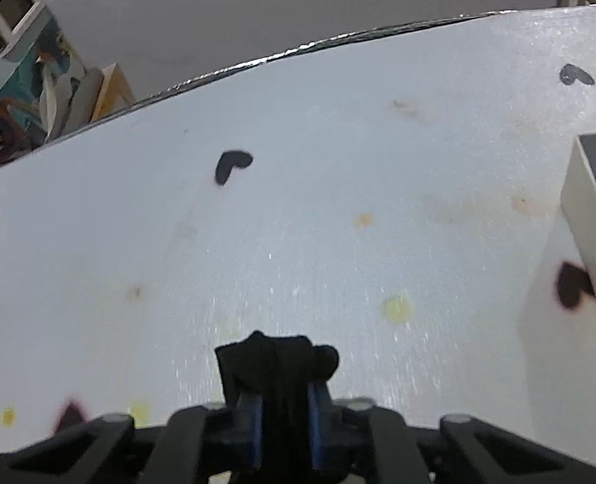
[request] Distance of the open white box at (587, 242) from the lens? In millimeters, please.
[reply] Estimated at 196 mm.
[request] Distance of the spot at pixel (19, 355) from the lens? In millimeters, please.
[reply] Estimated at 278 mm.
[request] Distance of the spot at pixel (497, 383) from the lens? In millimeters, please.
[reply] Estimated at 191 mm.
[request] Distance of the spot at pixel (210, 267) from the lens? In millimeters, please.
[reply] Estimated at 271 mm.
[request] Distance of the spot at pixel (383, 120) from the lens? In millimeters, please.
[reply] Estimated at 299 mm.
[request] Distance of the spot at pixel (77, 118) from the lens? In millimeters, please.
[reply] Estimated at 868 mm.
